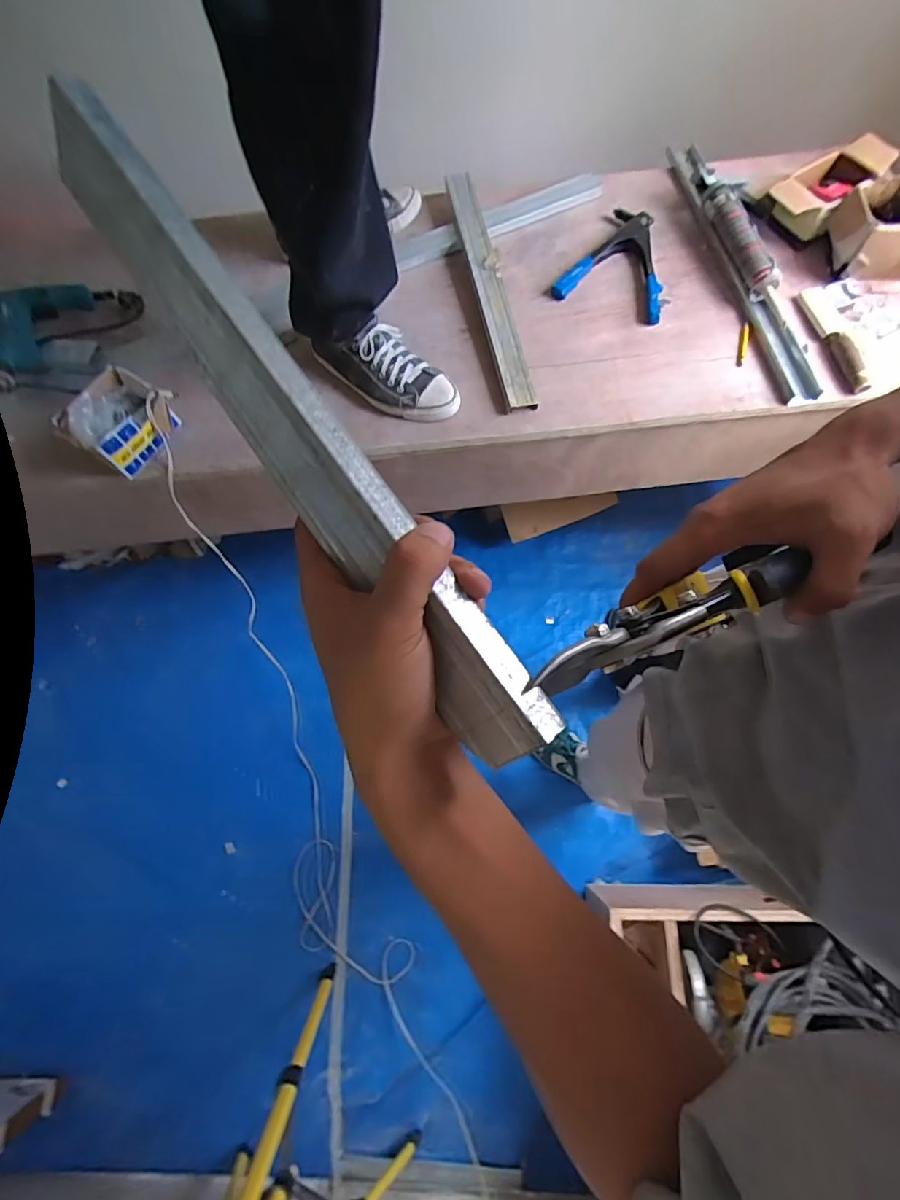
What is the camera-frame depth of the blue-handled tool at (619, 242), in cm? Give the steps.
Opposite edges: (646, 213), (647, 325)
True size across the view ≈ 20.7 cm
Size in pixels = √((647 - 646)² + (325 - 213)²) = 112 px
Focal length ≈ 510 px
Distance = focal length · true size / size in pixels = 510 · 20.7 / 112 = 94.3 cm
